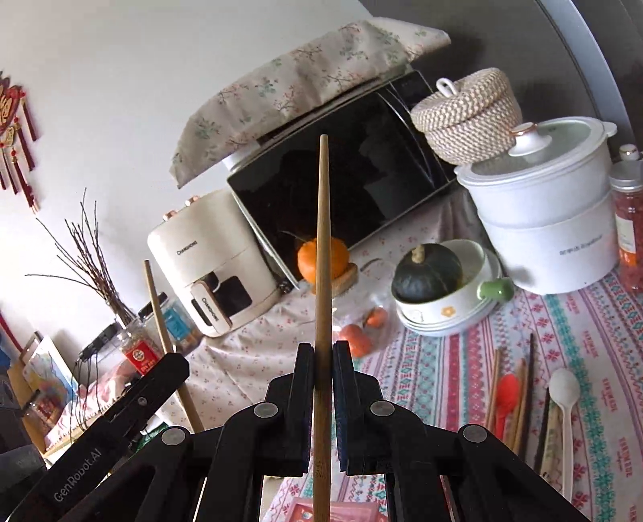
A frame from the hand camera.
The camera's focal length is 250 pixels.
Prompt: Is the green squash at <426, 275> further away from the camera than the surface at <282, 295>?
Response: no

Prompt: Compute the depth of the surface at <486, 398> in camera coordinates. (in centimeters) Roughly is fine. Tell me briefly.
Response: The camera sees the surface at <486, 398> at a depth of 27cm.

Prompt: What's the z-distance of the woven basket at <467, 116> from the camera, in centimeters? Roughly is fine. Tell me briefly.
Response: The woven basket at <467, 116> appears at a camera distance of 31cm.

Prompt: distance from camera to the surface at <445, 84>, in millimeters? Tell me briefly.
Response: The surface at <445, 84> lies at roughly 376mm from the camera.

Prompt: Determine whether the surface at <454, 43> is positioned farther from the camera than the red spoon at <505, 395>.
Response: yes

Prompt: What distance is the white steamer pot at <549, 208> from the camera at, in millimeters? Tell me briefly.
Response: From where the picture was taken, the white steamer pot at <549, 208> is about 247mm away.

